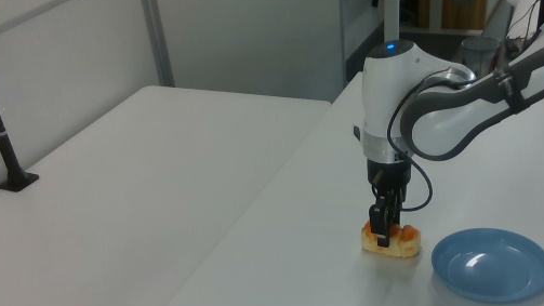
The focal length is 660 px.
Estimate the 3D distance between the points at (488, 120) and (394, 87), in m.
0.160
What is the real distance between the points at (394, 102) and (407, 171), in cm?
13.7
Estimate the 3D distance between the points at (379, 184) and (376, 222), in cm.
6.4
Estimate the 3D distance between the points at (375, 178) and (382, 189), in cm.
2.2
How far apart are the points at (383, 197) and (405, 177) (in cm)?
4.9
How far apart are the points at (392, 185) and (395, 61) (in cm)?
21.3
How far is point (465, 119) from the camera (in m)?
0.899
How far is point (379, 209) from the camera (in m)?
1.099
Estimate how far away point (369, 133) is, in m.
1.048
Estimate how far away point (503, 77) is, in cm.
86.6
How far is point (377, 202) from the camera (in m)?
1.111
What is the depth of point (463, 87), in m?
0.951
